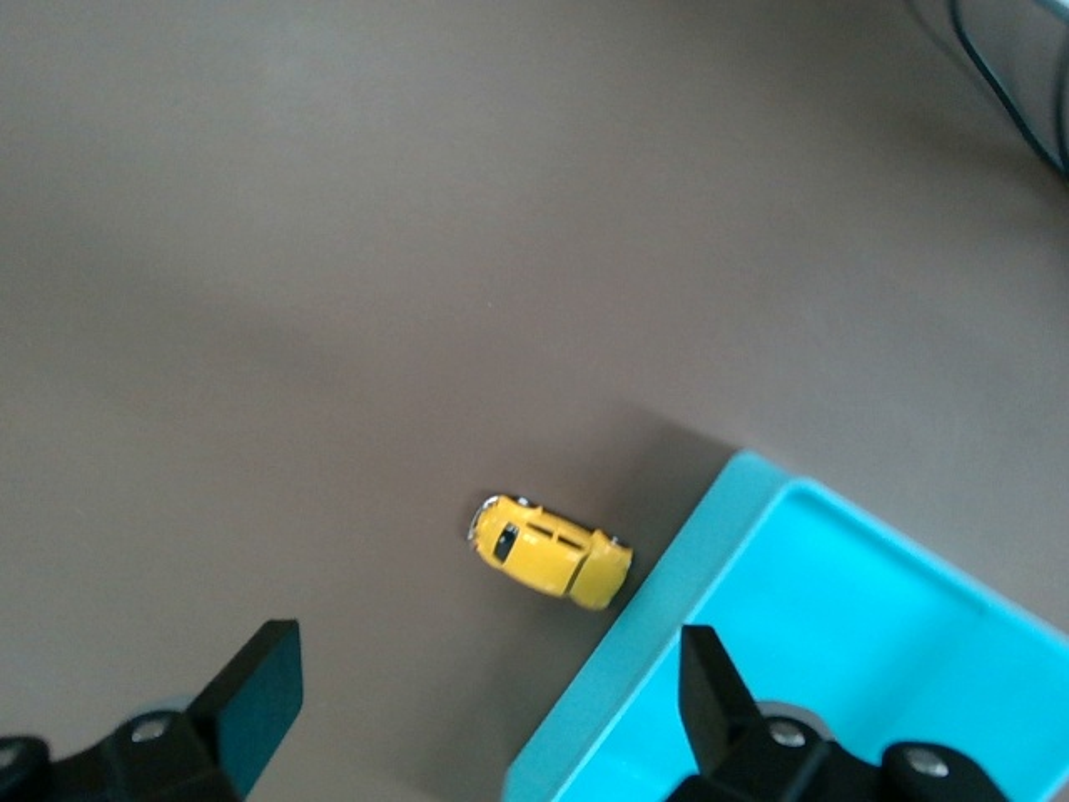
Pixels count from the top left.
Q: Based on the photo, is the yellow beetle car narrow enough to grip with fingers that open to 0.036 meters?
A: Nope
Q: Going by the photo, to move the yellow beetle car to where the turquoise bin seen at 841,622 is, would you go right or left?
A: right
